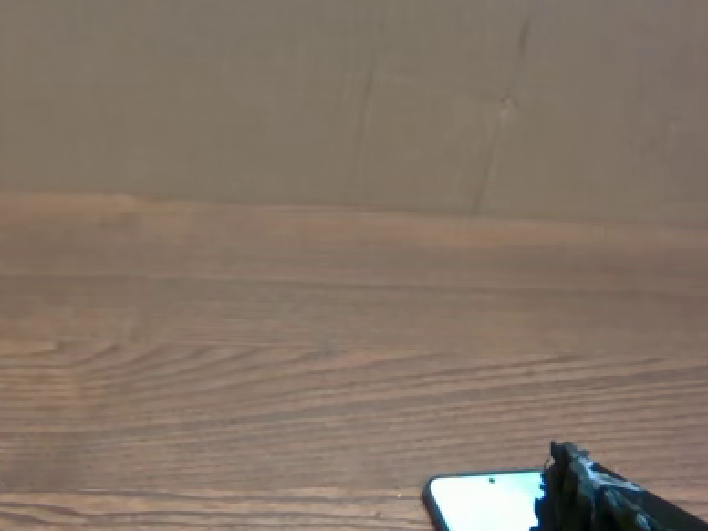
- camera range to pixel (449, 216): 66.8 cm.
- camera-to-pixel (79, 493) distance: 27.3 cm.
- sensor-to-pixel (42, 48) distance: 50.7 cm.
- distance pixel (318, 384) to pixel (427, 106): 34.9 cm.
